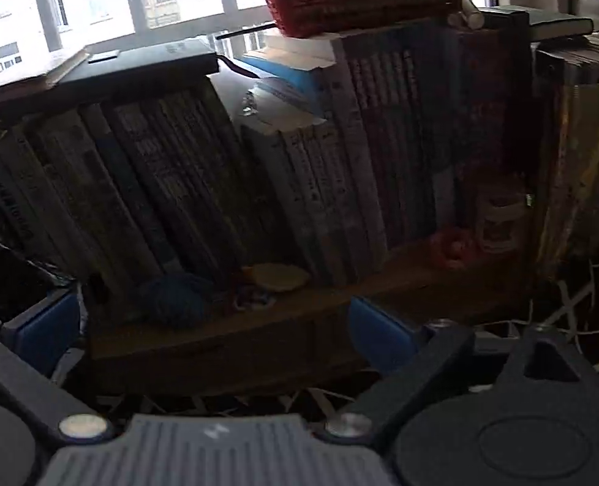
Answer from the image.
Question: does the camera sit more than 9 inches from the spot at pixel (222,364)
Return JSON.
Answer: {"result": true}

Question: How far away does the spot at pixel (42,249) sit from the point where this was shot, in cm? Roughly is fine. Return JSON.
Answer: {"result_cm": 36}

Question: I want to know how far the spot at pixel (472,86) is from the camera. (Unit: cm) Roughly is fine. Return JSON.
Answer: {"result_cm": 40}

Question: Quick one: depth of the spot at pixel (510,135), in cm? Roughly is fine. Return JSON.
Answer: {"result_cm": 43}

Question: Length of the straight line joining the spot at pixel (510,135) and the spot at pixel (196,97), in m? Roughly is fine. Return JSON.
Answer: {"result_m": 0.31}

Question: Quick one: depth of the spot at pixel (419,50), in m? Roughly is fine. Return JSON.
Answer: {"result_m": 0.37}

